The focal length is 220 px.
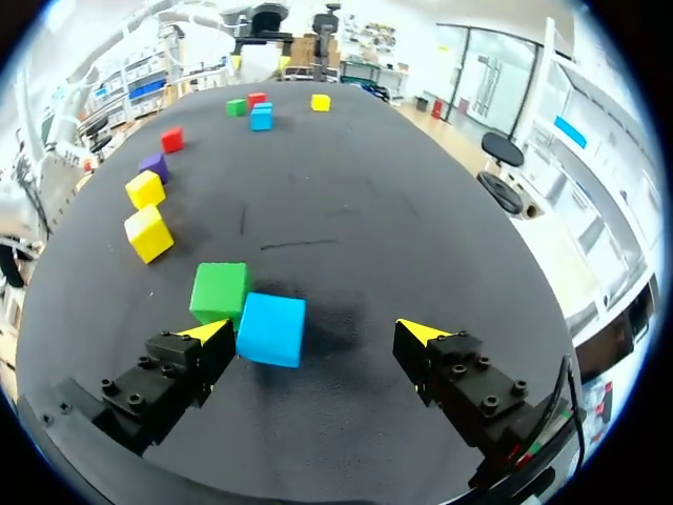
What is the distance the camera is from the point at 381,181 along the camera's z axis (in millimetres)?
242

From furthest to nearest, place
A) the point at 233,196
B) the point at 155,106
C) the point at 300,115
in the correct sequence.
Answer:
the point at 155,106 > the point at 300,115 > the point at 233,196

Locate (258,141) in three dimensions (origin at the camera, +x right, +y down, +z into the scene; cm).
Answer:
(-9.1, -14.7, 28.4)

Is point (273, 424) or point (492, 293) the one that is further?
point (492, 293)

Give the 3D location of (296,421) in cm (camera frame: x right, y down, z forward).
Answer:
(-1.4, 9.6, 9.2)

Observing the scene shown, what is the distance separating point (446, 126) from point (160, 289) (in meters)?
4.462

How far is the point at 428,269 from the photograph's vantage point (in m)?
0.167

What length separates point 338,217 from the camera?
0.641ft

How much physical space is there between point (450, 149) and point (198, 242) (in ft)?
10.293

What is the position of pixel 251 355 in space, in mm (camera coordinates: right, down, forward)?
(-34, 53, 93)

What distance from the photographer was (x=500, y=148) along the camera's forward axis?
33.22 inches

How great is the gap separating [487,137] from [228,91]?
1244 mm

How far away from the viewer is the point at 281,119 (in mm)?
353

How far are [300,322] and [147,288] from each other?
0.414ft

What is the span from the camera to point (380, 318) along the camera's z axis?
0.138m

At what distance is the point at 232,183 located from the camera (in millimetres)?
216

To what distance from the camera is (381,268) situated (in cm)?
16.4

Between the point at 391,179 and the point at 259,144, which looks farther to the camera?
the point at 259,144

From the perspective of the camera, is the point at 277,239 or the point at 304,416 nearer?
the point at 304,416

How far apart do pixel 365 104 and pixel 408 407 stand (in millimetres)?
608

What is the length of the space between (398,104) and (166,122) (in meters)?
4.351

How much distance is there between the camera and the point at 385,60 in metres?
3.193

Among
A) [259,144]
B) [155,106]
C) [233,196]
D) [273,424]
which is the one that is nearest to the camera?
[273,424]
